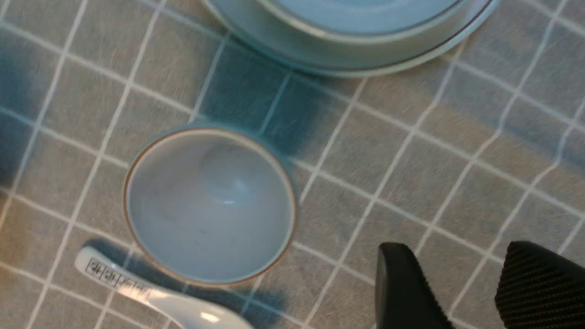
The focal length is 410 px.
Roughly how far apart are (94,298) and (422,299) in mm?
236

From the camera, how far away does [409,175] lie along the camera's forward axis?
24.4 centimetres

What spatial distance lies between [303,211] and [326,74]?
83mm

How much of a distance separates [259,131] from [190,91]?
0.045 m

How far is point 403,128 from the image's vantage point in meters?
0.238

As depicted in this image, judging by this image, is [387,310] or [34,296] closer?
[387,310]

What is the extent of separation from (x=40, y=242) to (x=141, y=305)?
72mm

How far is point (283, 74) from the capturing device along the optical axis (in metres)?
0.231

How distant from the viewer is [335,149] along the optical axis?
0.242 meters

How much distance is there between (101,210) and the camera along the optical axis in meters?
0.249

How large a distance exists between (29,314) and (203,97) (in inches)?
7.06

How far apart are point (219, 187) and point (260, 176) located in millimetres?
26

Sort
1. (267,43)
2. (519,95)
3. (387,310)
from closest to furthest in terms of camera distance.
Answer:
1. (387,310)
2. (267,43)
3. (519,95)

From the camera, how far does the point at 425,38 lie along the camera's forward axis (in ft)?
0.701

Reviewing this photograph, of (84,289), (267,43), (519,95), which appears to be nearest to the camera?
(267,43)

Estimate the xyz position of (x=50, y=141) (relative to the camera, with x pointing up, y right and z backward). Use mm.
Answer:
(16, -141, -241)

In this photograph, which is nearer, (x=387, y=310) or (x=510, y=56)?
(x=387, y=310)

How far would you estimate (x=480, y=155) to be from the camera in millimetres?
241

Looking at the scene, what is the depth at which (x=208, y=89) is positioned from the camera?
9.23 inches

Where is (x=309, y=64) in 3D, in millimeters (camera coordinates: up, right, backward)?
(55, 8, -216)

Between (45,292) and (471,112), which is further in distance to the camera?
(45,292)

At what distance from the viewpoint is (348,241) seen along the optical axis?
0.831 feet

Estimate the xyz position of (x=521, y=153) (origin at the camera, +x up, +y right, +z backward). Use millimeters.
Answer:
(9, 132, -241)
